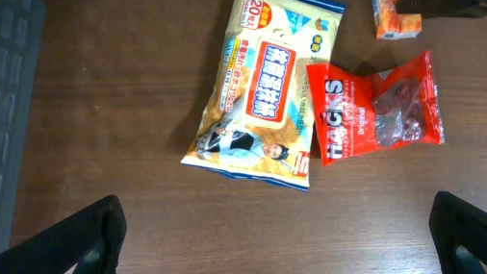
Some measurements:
Prompt: Please say distance from gripper finger tip until the red snack bag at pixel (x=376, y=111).
[A] 14.3 centimetres
[B] 27.3 centimetres
[C] 100.3 centimetres
[D] 52.4 centimetres
Response: B

Prompt: How close are the fingertips to the wipes packet at pixel (x=252, y=143), distance-wise?
[A] 9.3 centimetres
[B] 22.8 centimetres
[C] 14.6 centimetres
[D] 35.7 centimetres
Response: B

